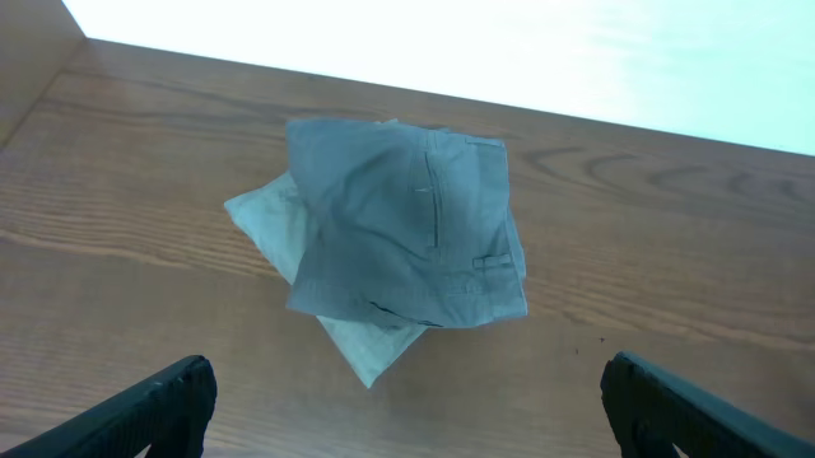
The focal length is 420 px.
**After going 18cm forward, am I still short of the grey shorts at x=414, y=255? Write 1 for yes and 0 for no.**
1

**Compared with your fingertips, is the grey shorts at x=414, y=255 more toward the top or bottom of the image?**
top

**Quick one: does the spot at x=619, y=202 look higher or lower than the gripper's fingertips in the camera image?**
higher

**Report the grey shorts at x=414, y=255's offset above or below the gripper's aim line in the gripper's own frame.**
down 14.5cm

